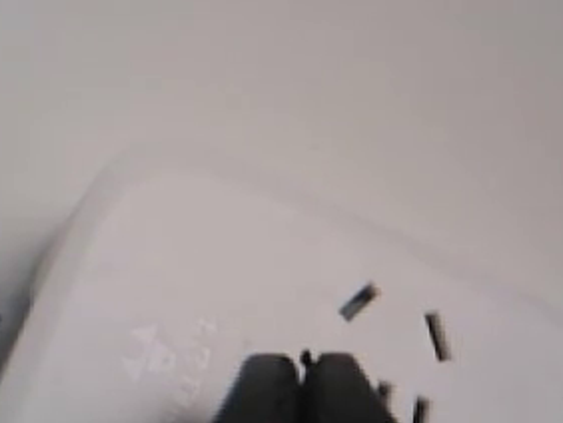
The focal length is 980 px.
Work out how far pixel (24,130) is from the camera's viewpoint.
17 centimetres.
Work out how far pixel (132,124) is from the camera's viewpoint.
18 centimetres.
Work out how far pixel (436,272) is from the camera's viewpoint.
16 centimetres.
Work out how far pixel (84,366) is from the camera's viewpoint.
13 centimetres.
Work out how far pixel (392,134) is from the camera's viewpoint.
21 centimetres.
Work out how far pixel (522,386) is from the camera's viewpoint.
16 centimetres.
